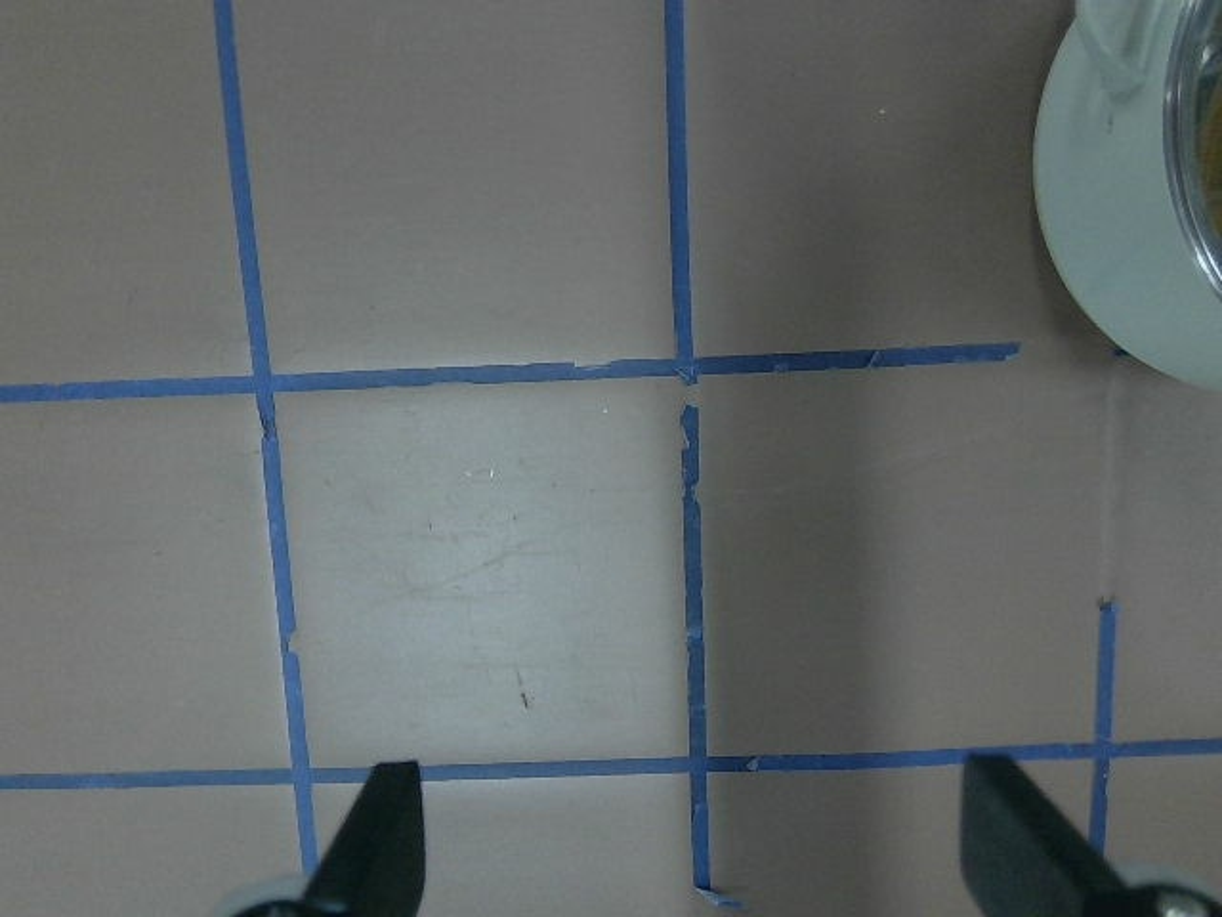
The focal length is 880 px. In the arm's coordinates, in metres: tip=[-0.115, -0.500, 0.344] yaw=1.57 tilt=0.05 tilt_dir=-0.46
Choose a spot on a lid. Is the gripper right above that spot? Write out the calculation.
Lid: pixel (1194, 77)
Where the gripper would land: (651, 469)
Gap right in the picture ≈ 0.212 m
Gap up in the picture ≈ 0.178 m
Picture right, in the arm's axes = (cos(yaw), sin(yaw)) = (cos(1.57), sin(1.57)) = (0.001, 1.000)
Picture up, in the arm's axes = (-sin(yaw), cos(yaw)) = (-1.000, 0.001)
Move = gap right × picture right + gap up × picture up = 0.212 × (0.001, 1.000) + 0.178 × (-1.000, 0.001) = (-0.178, 0.212) m
Target = tip + move = (-0.115, -0.500) + (-0.178, 0.212) = (-0.293, -0.288) m
Length of the move = √((-0.178)² + 0.212²) = 0.277 m
Lined up (within 0.02 m)? 0.277 ≥ 0.02, so no
